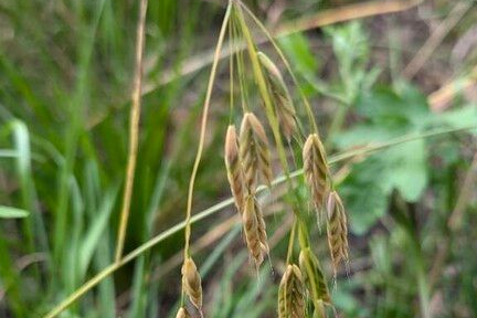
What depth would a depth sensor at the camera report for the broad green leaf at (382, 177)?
42.4 centimeters
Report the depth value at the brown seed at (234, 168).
27.7 centimeters
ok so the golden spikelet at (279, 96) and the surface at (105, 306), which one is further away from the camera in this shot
the surface at (105, 306)
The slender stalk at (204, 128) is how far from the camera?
28.3 centimeters
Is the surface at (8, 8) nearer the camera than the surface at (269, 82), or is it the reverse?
the surface at (269, 82)
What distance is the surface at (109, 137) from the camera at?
52.8 centimeters
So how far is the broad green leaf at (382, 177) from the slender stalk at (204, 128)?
14.9 centimeters
